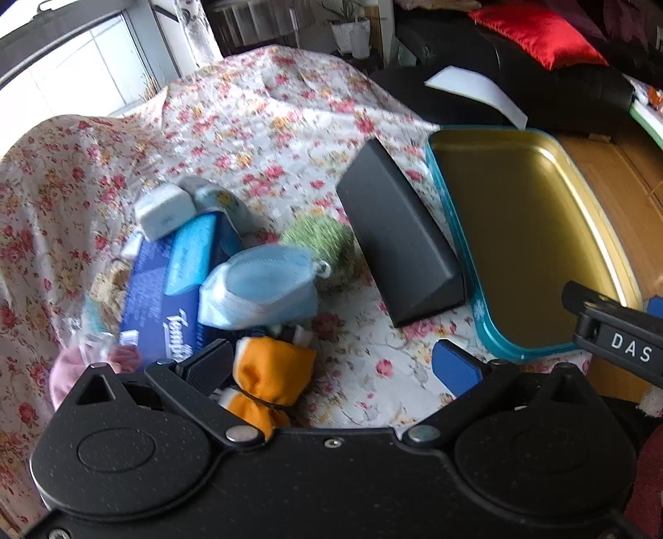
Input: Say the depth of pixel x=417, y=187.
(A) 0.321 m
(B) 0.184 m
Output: A
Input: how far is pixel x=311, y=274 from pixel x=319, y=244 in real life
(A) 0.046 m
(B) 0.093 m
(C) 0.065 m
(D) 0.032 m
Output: D
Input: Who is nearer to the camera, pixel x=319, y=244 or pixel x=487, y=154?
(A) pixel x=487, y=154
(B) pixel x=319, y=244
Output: B
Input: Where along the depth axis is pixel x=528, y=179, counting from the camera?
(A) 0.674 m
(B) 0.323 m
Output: B
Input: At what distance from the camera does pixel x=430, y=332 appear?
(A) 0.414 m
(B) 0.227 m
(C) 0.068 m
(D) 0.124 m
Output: B
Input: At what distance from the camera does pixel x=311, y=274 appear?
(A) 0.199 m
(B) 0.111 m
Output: A
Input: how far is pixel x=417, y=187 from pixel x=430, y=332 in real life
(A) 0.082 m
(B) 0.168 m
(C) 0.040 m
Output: B
